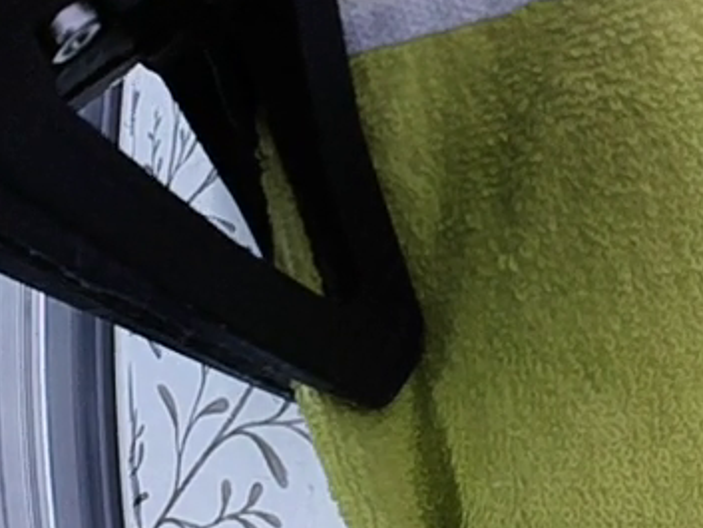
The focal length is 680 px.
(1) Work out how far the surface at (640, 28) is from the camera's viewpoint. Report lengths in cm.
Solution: about 7.7 cm
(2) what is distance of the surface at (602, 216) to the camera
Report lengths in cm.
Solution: about 8.0 cm
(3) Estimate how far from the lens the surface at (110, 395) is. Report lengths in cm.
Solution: about 20.5 cm
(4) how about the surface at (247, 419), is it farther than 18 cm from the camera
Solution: nope
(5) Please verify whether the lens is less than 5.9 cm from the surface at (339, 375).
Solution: nope
